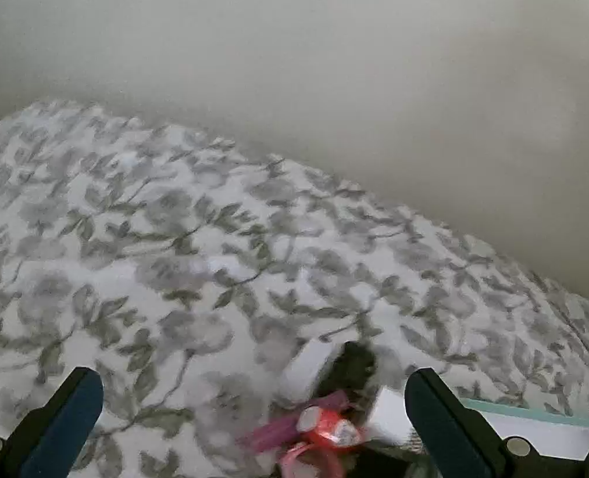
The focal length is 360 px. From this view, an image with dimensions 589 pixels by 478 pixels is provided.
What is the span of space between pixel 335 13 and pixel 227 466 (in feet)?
1.732

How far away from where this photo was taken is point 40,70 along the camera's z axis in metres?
0.596

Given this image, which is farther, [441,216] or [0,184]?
[441,216]

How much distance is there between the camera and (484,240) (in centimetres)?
52.2

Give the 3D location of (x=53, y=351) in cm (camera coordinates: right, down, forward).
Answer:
(-20.3, 9.3, 24.1)

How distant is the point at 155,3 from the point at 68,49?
0.809ft

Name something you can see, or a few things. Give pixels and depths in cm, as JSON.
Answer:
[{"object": "bedspread", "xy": [79, 247], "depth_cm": 33.1}]

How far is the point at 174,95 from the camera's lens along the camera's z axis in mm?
558

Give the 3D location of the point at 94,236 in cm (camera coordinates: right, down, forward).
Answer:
(-21.7, -0.6, 34.7)

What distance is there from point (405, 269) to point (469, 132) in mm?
229

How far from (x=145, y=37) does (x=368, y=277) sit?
530 mm

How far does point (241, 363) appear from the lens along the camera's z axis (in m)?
0.279

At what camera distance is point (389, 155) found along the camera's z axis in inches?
20.13

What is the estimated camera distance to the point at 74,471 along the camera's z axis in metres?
0.177

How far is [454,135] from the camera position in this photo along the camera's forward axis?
46.3cm

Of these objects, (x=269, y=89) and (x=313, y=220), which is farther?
(x=269, y=89)

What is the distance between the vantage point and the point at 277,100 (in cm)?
51.7

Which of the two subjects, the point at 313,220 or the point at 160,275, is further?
the point at 313,220
